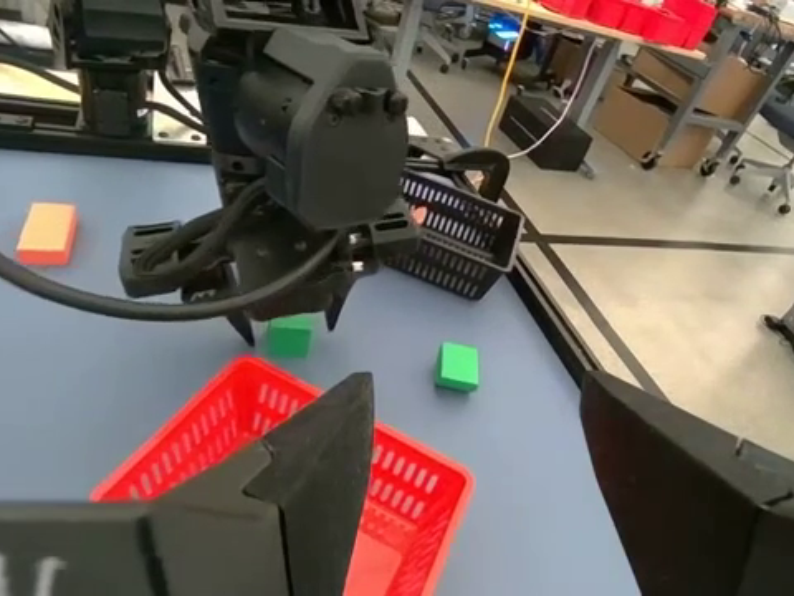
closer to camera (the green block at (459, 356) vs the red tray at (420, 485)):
red tray
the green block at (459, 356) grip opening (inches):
1.2
